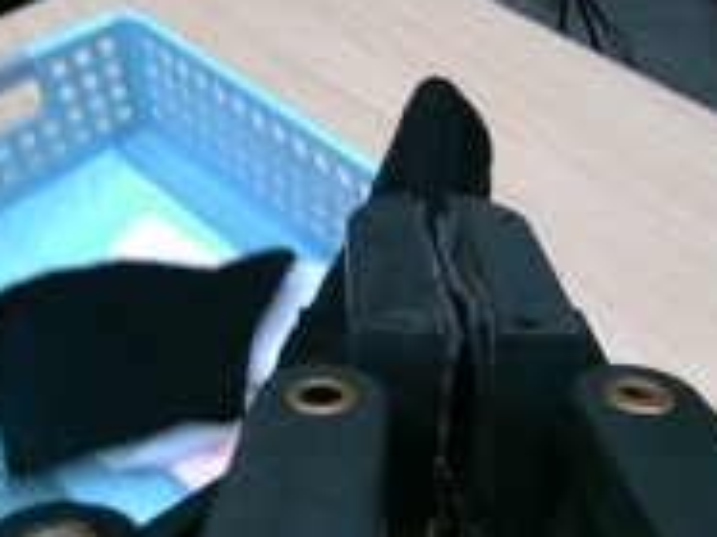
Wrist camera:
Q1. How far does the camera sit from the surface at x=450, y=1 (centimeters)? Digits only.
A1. 61.4

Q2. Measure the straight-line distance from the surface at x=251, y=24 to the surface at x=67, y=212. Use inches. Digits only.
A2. 8.2

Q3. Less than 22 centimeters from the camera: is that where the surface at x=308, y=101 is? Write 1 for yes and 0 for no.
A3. 0

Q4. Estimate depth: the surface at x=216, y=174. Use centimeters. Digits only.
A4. 47.6

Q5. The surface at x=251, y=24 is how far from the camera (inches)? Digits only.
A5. 23.2

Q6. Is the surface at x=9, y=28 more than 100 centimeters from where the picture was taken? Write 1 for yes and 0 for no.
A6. 0

